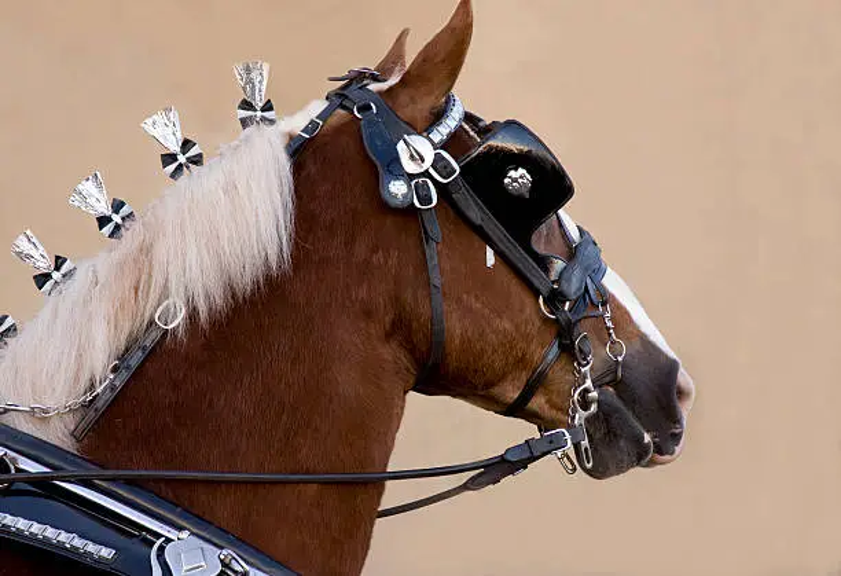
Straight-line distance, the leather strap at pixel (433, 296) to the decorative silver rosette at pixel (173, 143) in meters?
about 0.47 m

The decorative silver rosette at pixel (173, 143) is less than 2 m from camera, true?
no

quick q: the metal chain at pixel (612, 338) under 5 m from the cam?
yes

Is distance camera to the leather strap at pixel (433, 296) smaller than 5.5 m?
yes

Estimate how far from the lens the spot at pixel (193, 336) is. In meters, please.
about 2.29 m

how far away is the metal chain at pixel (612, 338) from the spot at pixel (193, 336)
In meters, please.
about 0.68 m

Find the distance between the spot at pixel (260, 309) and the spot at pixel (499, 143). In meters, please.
about 0.45 m

